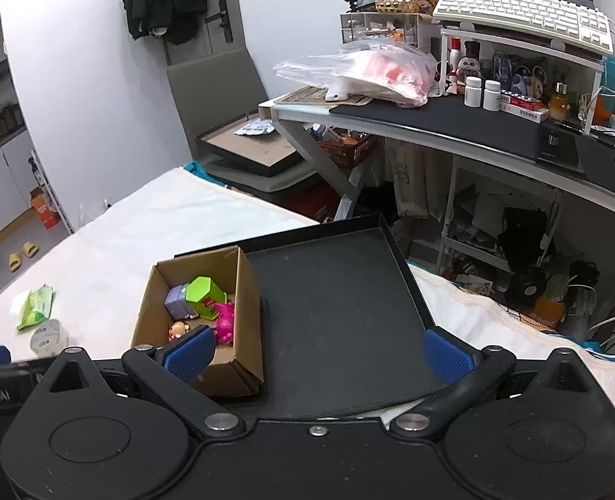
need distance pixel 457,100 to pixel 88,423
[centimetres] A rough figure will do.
roughly 68 centimetres
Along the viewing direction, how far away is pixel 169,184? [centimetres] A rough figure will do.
Around 90 centimetres.
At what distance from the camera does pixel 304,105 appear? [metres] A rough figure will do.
0.58 metres or so.
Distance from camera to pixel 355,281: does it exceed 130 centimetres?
No
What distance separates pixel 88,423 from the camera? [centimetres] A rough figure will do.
That's 5 centimetres.
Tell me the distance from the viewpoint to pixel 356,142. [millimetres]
Close to 872 millimetres.
